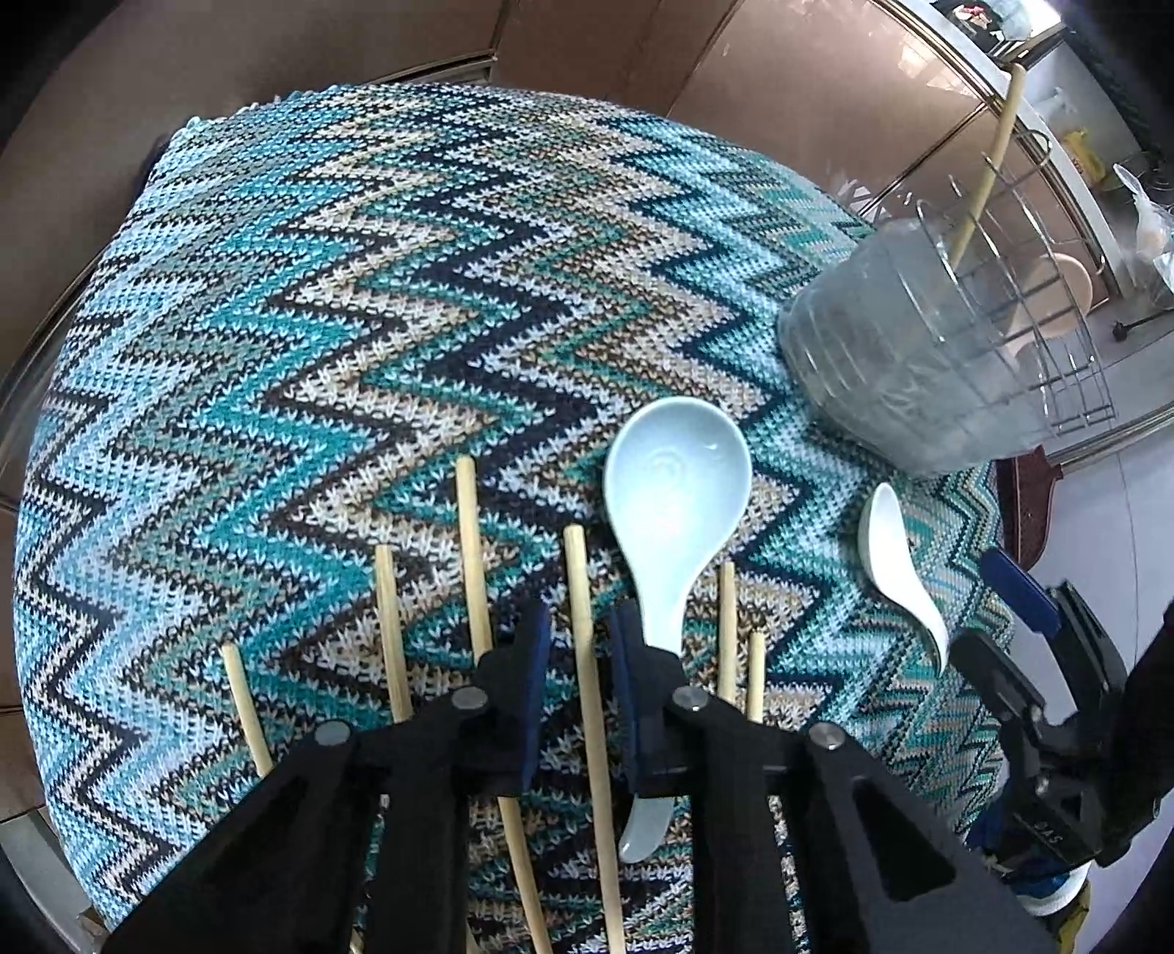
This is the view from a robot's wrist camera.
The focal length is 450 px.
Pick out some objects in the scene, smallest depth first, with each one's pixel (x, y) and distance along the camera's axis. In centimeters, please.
wooden chopstick: [243, 702]; 9.0 cm
wooden chopstick: [387, 603]; 11.0 cm
wooden chopstick: [574, 539]; 13.2 cm
white ceramic spoon: [677, 475]; 13.2 cm
wooden chopstick: [728, 667]; 13.6 cm
wooden chopstick: [755, 695]; 13.7 cm
white ceramic spoon: [883, 544]; 16.2 cm

